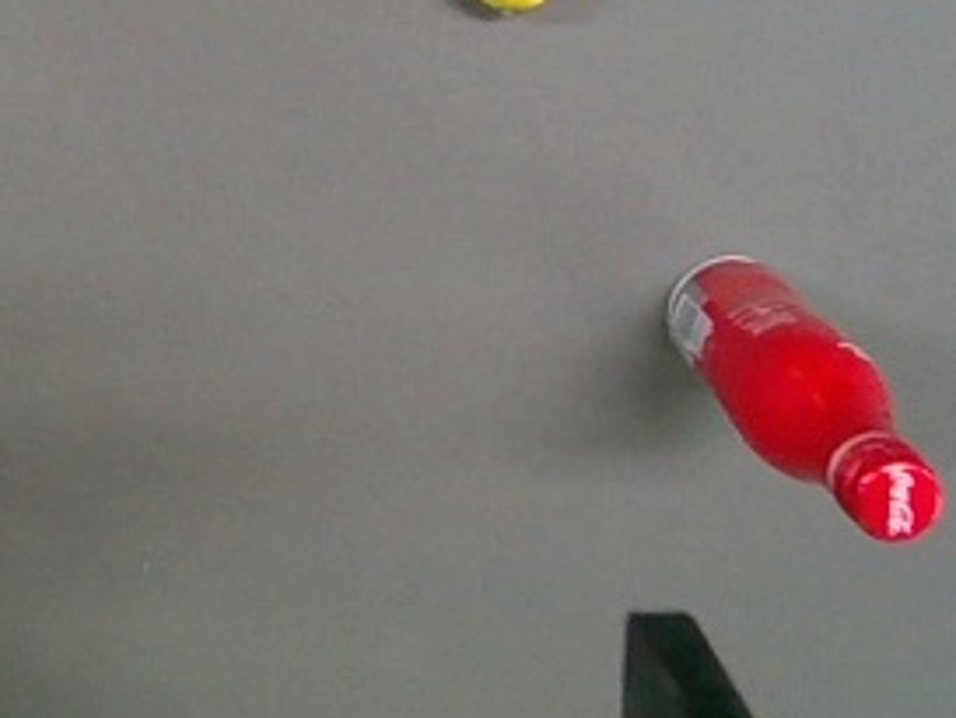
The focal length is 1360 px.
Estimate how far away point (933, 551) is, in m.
0.599
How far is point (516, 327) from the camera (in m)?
0.581
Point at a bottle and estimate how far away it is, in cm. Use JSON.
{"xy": [807, 401], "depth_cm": 44.4}
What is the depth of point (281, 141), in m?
0.566
